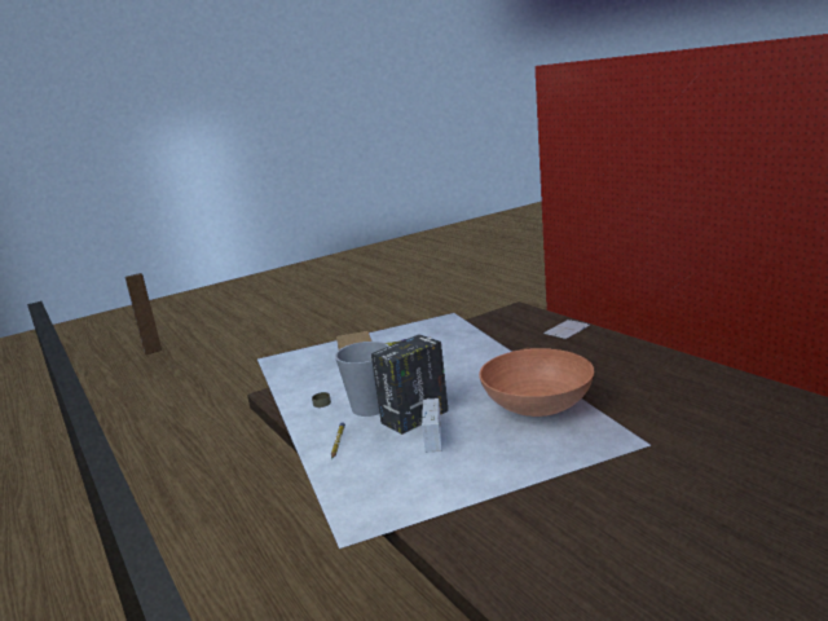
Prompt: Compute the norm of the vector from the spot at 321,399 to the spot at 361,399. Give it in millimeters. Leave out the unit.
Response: 118

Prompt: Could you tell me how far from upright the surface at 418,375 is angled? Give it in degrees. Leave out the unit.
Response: 0

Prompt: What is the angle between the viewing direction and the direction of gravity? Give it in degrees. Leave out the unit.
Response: 71

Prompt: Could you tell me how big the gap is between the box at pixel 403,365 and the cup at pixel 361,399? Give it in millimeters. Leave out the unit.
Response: 15

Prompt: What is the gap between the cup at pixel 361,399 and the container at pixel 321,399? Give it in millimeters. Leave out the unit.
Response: 43

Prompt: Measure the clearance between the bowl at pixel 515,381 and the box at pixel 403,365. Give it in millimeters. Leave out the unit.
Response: 54

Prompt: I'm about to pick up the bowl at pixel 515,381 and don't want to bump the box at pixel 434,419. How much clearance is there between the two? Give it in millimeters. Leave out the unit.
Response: 72

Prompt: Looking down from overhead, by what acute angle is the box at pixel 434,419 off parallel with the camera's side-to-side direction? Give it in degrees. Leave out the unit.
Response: 88

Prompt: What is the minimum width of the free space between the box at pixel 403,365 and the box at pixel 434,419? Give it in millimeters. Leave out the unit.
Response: 7

